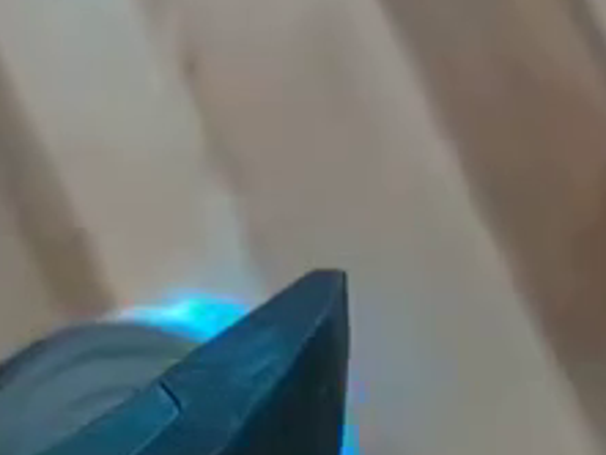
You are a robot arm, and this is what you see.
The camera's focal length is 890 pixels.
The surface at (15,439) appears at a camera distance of 19.4 cm.
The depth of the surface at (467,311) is 20.3 cm.
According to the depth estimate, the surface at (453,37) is 19.9 cm from the camera.
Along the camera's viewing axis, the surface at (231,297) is 21.5 cm out.
